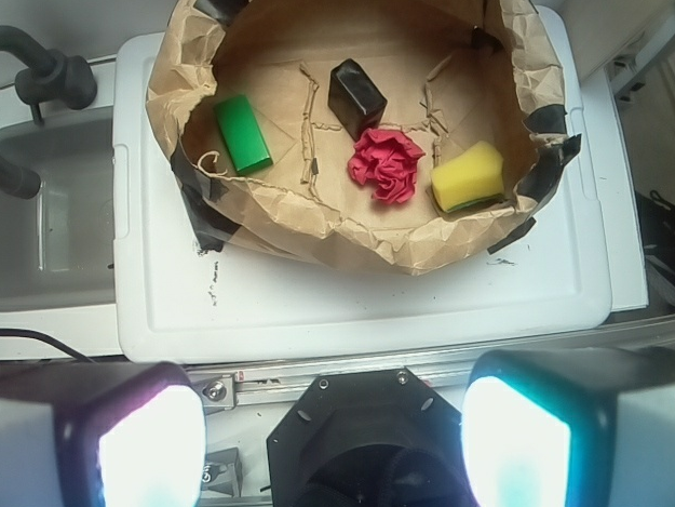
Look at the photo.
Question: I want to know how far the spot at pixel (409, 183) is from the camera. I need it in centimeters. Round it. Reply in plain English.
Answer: Relative to the camera, the spot at pixel (409, 183) sits at a depth of 29 cm.

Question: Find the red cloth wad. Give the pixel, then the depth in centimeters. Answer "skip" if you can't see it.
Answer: (389, 164), 28 cm

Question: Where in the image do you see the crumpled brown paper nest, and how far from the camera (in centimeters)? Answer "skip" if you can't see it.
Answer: (318, 227), 19 cm

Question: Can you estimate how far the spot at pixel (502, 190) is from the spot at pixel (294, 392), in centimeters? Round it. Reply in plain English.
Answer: A straight line from the spot at pixel (294, 392) to the spot at pixel (502, 190) would be 23 cm long.

